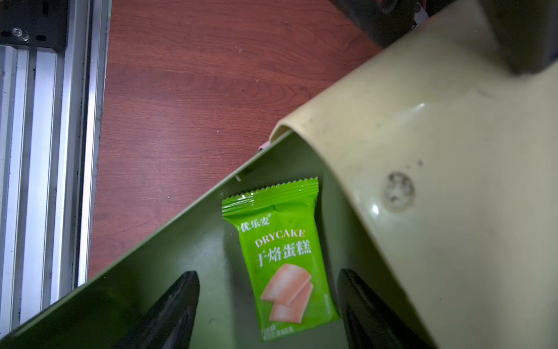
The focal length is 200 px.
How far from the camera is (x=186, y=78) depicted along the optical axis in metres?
0.259

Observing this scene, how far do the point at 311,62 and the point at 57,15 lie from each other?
32.0 cm

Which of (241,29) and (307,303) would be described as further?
(241,29)

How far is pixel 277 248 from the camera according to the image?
4.24 inches

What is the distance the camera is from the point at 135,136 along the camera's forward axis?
9.86 inches

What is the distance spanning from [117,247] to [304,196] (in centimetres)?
26.3

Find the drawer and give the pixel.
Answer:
(181, 256)

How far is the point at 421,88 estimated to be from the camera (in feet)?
0.174

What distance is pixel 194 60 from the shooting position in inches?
10.28

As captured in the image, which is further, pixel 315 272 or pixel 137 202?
pixel 137 202

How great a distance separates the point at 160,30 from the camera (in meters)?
0.258

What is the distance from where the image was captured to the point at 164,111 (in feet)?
0.838

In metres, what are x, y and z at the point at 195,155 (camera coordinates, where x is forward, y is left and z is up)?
(0.259, 0.098, 0.020)

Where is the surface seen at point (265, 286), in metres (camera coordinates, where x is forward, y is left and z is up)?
(0.108, 0.003, -0.059)

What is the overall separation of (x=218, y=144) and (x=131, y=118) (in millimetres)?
112

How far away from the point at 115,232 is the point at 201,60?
0.767 feet

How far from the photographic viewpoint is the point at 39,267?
0.233m
